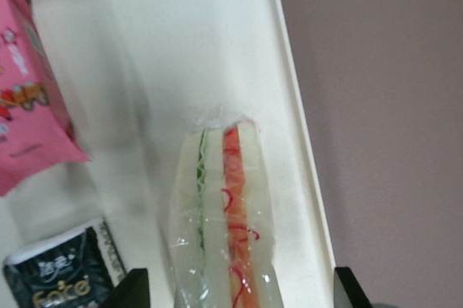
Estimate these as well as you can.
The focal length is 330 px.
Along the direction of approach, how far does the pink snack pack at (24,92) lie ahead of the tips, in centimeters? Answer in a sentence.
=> The forward offset of the pink snack pack at (24,92) from the gripper's fingertips along the gripper's pointing direction is 3.1 cm.
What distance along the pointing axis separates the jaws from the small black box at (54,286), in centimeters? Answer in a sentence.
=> The forward distance from the fingertips along the gripper's pointing direction to the small black box at (54,286) is 2.8 cm.
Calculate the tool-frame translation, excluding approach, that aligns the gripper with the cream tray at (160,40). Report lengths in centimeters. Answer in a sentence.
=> It's 6.0 cm to the left and 12.4 cm up in the gripper's frame.
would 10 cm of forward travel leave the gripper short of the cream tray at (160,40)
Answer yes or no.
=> no
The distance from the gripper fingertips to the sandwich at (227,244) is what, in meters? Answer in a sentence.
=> From the end effector fingertips to the sandwich at (227,244) it is 0.017 m.
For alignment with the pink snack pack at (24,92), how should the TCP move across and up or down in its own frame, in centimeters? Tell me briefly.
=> You'd move 12.1 cm to the left and 8.7 cm up.
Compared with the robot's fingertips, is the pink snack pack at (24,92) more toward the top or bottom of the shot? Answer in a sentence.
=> The pink snack pack at (24,92) is closer to the top edge than the robot's fingertips.
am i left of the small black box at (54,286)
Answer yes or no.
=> no
